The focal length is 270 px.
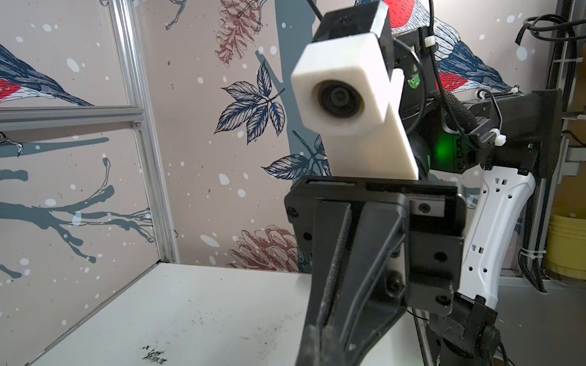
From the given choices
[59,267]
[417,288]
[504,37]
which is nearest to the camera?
[417,288]

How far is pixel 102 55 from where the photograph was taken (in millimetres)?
712

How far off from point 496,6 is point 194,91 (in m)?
0.720

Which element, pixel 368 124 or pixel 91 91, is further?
pixel 91 91

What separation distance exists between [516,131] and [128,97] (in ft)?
2.862

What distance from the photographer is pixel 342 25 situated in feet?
0.347

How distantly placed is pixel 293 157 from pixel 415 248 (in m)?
0.581

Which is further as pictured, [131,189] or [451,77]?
[131,189]

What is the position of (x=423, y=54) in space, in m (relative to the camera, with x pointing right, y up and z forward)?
(0.099, 0.091, 0.195)

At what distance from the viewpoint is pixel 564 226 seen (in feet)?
1.813

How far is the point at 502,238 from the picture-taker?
35.9 cm

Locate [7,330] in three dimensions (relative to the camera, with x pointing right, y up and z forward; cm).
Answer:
(-52.3, -25.6, 55.2)

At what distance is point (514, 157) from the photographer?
364 mm

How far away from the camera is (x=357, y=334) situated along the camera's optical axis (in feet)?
0.395

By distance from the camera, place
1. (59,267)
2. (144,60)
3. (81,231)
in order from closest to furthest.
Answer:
(59,267), (81,231), (144,60)

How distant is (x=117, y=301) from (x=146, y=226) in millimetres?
214

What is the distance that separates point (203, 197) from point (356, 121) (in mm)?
773

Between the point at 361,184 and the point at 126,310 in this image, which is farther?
the point at 126,310

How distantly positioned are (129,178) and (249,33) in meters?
0.492

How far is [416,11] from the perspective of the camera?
0.548m

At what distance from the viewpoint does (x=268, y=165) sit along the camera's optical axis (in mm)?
740

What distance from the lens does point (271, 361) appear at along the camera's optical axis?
0.491 meters

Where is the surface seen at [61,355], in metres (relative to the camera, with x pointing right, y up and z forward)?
(-0.436, -0.307, 0.556)
